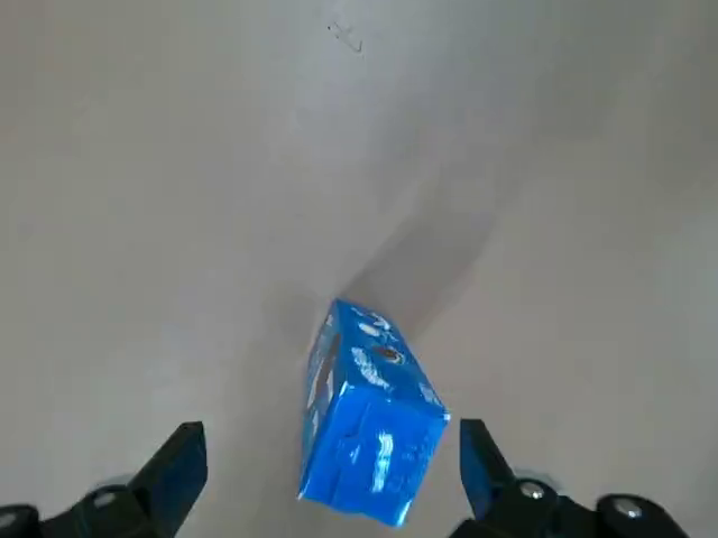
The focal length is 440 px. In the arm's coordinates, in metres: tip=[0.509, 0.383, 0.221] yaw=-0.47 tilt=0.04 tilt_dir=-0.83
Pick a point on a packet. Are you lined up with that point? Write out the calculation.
Packet: pixel (366, 432)
Where the gripper would land: (339, 367)
Error right in the image ≈ 0.011 m
Error up in the image ≈ -0.022 m
Image right, in the arm's axes = (cos(yaw), sin(yaw)) = (cos(-0.47), sin(-0.47)) = (0.892, -0.453)
Image up, in the arm's axes = (-sin(yaw), cos(yaw)) = (0.453, 0.892)
Move = error right × image right + error up × image up = 0.011 × (0.892, -0.453) + (-0.022) × (0.453, 0.892) = (0.000, -0.025) m
Goal = tip + move = (0.509, 0.383) + (0.000, -0.025) = (0.509, 0.358) m
Distance to move = √(0.000² + (-0.025)²) = 0.025 m
Lined up (within 0.02 m)? 0.025 ≥ 0.02, so no
